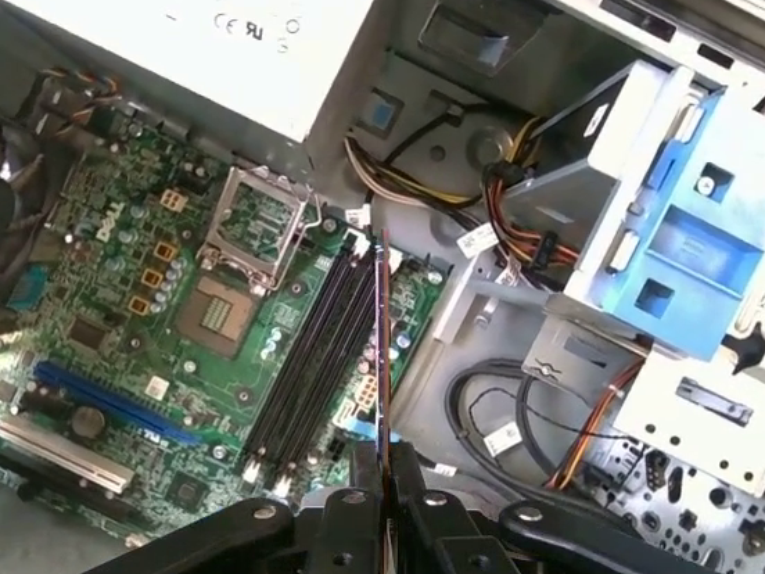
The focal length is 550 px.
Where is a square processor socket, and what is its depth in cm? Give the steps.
Position in the image: (215, 315)
Endpoints: (187, 301), (247, 330)
Apparent span = sqrt((247 - 187)^2 + (330 - 301)^2) = 67 px
True span ≈ 4.1 cm
Distance = focal length * true span / apparent span = 550 * 4.1 / 67 = 33.7 cm
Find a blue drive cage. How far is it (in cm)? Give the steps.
Position in the image: (714, 190)
Endpoints: (646, 333), (758, 114)
Apparent span = sqrt((758 - 646)^2 + (333 - 114)^2) = 246 px
True span ≈ 8.2 cm
Distance = focal length * true span / apparent span = 550 * 8.2 / 246 = 18.3 cm
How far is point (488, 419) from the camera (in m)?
0.36
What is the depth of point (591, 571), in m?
0.09
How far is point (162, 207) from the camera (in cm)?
33.5
